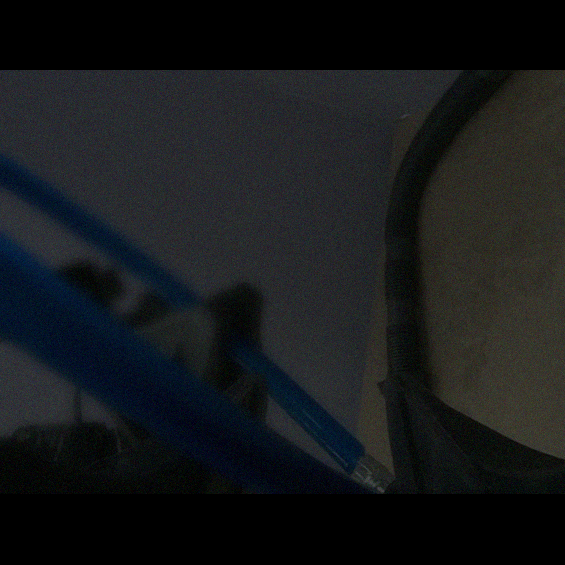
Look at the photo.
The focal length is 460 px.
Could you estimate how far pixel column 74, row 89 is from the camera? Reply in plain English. 71.2 cm.
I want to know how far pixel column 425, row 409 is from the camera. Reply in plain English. I'd say 9.9 cm.
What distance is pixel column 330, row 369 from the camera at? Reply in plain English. Roughly 80.5 cm.
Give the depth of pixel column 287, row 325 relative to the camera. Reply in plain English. Around 78.7 cm.
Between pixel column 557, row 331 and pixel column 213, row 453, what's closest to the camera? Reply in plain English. The closer one is pixel column 213, row 453.
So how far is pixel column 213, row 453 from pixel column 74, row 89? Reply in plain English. Close to 76.6 cm.
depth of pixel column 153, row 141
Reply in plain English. Around 73.7 cm.
